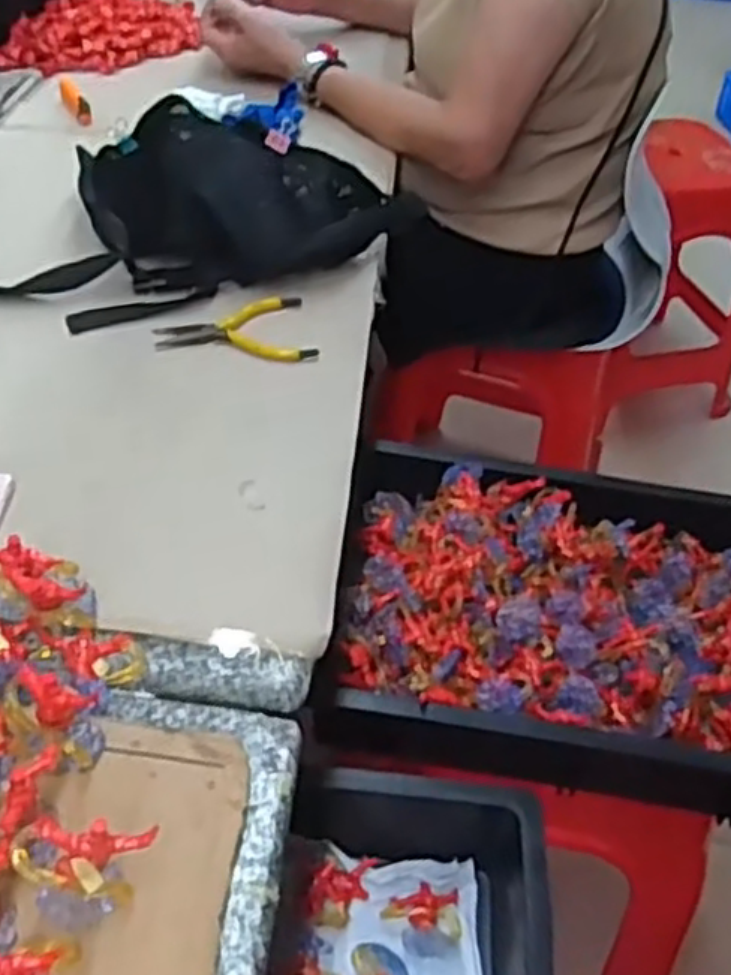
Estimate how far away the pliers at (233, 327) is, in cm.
77.4
